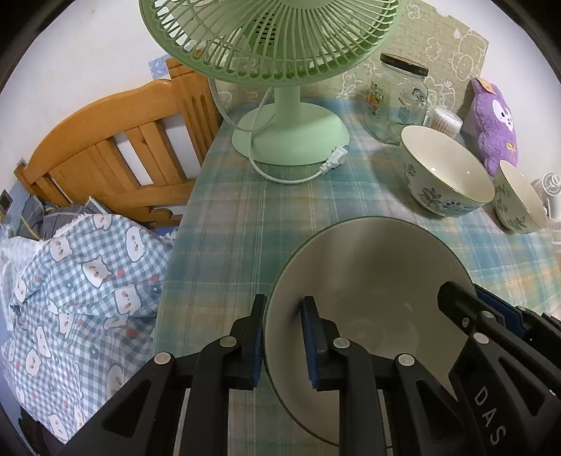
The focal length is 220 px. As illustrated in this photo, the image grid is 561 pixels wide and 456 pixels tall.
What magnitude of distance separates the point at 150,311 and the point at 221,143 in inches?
14.64

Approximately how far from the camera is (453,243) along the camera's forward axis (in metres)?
0.190

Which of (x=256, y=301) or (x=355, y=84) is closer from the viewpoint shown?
(x=256, y=301)

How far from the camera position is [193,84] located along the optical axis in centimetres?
27.6

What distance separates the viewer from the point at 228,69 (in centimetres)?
12.5

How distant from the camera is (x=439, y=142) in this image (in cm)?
19.4

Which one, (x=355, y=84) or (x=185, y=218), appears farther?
(x=355, y=84)

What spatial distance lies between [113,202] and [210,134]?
452 millimetres

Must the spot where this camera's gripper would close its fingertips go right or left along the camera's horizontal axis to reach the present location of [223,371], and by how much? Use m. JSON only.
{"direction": "left", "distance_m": 0.020}

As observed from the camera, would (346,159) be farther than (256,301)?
Yes

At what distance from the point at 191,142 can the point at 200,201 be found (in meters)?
0.283

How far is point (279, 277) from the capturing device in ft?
0.339

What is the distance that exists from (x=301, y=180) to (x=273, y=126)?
0.338 feet

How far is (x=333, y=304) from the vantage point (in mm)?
139

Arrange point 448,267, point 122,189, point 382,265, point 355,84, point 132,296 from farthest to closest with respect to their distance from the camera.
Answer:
point 122,189 > point 132,296 > point 355,84 > point 382,265 > point 448,267

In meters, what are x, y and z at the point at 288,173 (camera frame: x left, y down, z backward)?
(-0.007, -0.084, -0.245)

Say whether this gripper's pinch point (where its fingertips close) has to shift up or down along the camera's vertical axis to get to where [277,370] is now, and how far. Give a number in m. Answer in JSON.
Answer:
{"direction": "down", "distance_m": 0.022}

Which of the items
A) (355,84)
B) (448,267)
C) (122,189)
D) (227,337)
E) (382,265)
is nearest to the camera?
(227,337)

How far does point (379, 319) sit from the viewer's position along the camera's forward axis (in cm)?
13.7

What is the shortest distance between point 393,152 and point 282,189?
18.7cm

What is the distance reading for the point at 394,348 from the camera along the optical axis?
127 millimetres

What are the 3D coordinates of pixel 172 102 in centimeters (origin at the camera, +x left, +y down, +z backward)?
(20.9, -26.9, -30.5)

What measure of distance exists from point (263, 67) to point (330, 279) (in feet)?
0.556

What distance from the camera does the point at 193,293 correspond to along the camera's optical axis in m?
0.174

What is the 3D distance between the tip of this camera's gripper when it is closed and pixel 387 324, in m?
0.079

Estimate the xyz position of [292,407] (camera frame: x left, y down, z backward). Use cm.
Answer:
(-0.4, 7.0, -7.4)

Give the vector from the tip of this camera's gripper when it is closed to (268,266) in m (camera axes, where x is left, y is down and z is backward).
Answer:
(0.012, -0.016, -0.055)
